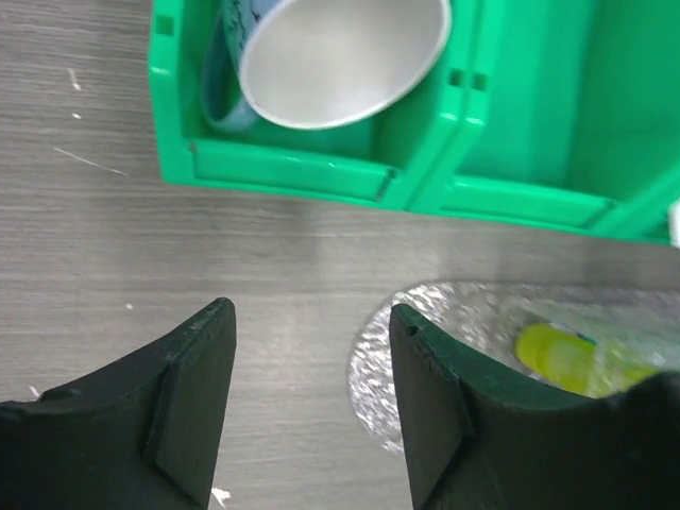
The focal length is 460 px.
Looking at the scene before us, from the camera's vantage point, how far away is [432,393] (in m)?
0.095

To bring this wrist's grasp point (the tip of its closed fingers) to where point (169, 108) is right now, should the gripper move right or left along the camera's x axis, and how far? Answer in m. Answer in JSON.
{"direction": "left", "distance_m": 0.057}

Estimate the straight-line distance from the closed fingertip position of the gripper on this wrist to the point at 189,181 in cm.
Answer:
10.3

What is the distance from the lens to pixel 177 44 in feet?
0.524

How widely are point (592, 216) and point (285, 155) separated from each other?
16.9 cm

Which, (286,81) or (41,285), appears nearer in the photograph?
(286,81)

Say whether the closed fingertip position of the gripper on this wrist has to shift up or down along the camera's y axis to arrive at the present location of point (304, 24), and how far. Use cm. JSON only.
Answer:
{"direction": "up", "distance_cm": 11.0}

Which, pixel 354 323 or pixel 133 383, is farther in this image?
pixel 354 323

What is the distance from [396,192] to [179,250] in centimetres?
12.0

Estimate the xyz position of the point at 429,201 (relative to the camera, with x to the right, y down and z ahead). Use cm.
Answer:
(4.4, -2.7, 23.2)

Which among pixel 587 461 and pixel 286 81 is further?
pixel 286 81

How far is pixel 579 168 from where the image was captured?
27.6 centimetres

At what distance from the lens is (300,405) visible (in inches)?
10.80

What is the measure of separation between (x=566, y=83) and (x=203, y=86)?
211mm

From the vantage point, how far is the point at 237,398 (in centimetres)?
26.5

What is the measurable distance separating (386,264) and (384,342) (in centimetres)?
4.8

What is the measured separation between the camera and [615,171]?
0.250 m

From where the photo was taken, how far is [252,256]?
25.5 cm

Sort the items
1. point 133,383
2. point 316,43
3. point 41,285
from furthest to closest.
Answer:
point 41,285 → point 316,43 → point 133,383

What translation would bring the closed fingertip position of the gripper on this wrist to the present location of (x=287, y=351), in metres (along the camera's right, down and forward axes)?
(-0.022, 0.038, 0.119)

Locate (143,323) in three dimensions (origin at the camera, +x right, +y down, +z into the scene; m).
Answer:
(-0.108, 0.038, 0.247)

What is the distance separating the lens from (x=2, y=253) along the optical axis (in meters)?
0.227

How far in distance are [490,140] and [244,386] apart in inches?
7.99

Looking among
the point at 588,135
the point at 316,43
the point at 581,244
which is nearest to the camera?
the point at 316,43

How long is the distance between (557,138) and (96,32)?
262mm

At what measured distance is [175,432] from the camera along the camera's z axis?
86 millimetres

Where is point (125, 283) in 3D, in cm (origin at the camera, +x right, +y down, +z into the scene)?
(-11.6, 1.5, 24.2)
